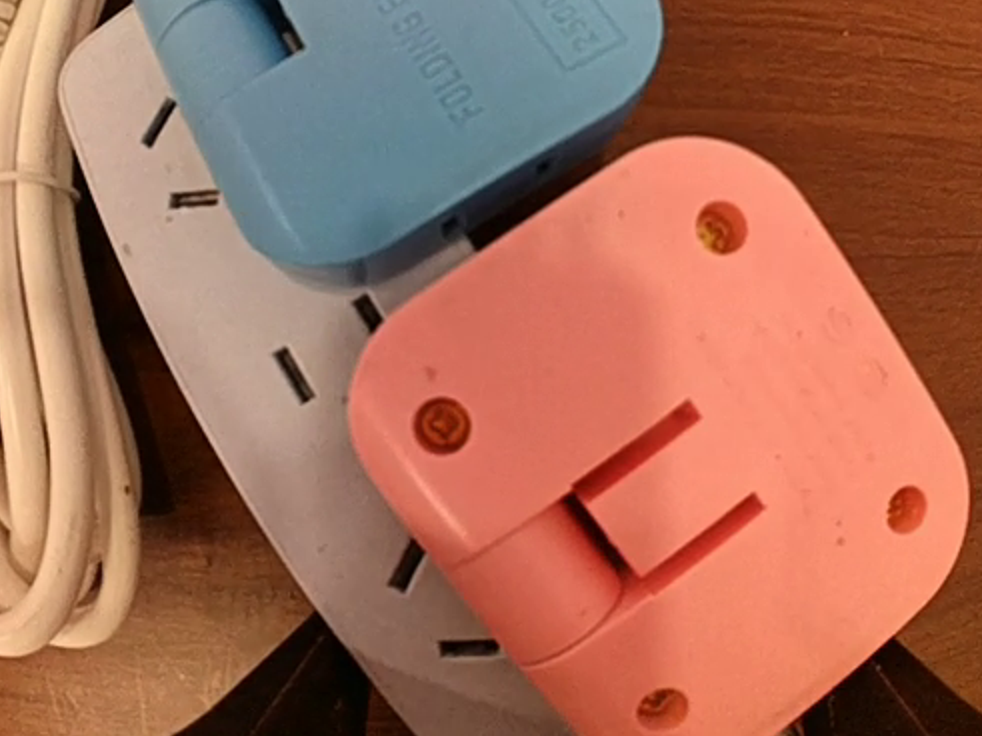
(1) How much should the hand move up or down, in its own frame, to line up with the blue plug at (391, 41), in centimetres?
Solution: The up/down move of the end effector in its own frame that lines it up with the blue plug at (391, 41) is 8.2 cm up.
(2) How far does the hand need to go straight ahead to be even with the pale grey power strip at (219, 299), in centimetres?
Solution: Depth-wise, along the approach, the pale grey power strip at (219, 299) lies in front of the fingers by 0.9 cm.
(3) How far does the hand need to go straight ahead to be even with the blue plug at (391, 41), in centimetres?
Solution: Depth-wise, along the approach, the blue plug at (391, 41) lies in front of the fingers by 1.1 cm.
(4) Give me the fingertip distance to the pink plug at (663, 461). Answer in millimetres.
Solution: Distance from the claw tips to the pink plug at (663, 461) is estimated at 46 mm.
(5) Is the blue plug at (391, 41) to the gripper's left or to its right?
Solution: For alignment with the blue plug at (391, 41), the direction of travel is left.
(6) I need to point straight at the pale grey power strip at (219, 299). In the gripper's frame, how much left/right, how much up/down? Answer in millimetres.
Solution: To center the pale grey power strip at (219, 299) on the tool axis, the gripper moves 47 mm to the left and 52 mm up.
